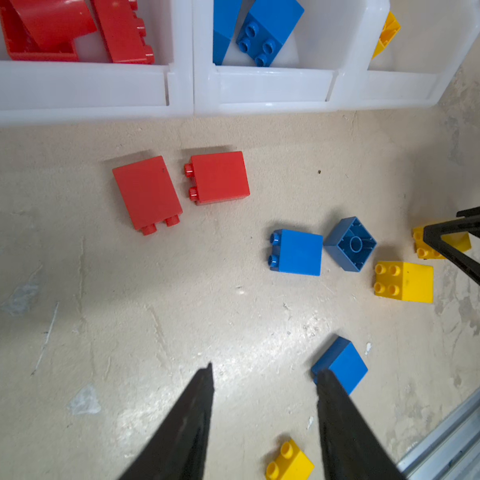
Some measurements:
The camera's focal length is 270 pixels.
Query: After rotating the picture half a turn, is the blue brick @ x=350, y=244 on the right or left of the yellow brick @ x=425, y=251?
[A] left [B] right
Result: B
Query: If this photo were rotated a quarter turn counterclockwise, would the yellow brick @ x=425, y=251 end up below or above the blue brick @ x=350, y=244?
[A] above [B] below
Result: A
Query: Relative to the small yellow lego @ x=404, y=281, which way, right or left in the camera view, is the gripper's sideways misalignment?
[A] left [B] right
Result: A
Query: From the camera's perspective, should a hand pushing the small yellow lego @ x=404, y=281 sideways toward the gripper start on its left or right side?
[A] right [B] left
Result: A
